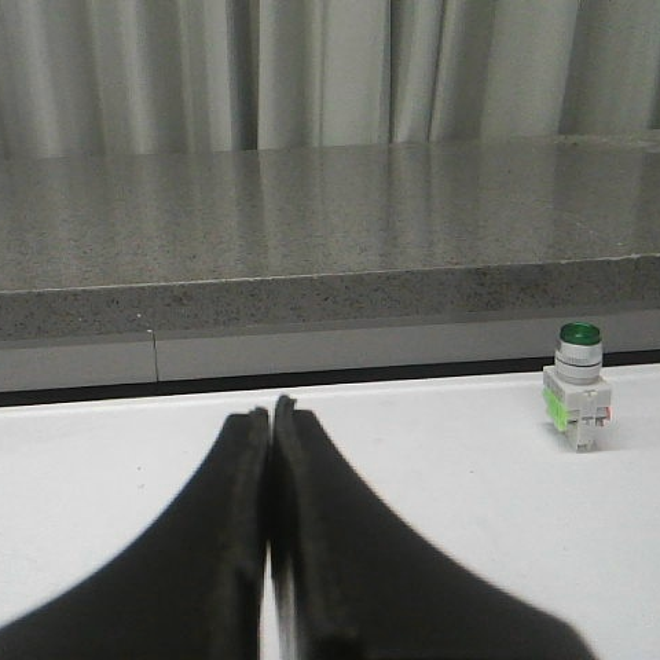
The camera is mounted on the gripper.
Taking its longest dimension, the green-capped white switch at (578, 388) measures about eight centimetres.
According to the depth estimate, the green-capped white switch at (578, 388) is forty-three centimetres from the camera.
